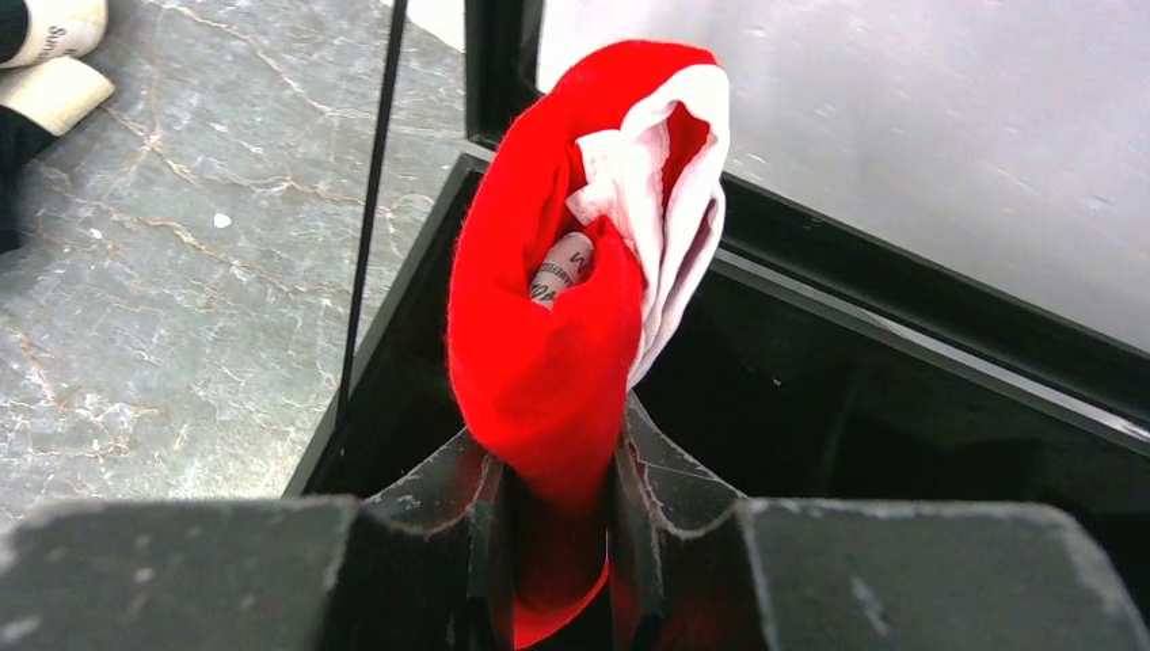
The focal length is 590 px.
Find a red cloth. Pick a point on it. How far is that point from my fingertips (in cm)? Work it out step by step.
Where the fingertips would meet: pixel (565, 393), depth ≈ 15.0 cm
Red cloth: pixel (537, 360), depth ≈ 8.7 cm
Ahead = object depth − fingertip depth = 8.7 − 15.0 = -6.3 cm
Right of the fingertips ≈ -0.3 cm
Down from the fingertips ≈ -1.2 cm
Total distance = √(ahead² + right² + down²) = √((-6.3)² + (-0.3)² + (-1.2)²) = 6.4 cm
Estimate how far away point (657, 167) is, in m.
0.107
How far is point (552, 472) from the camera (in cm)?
9.7
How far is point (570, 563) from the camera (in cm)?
11.2
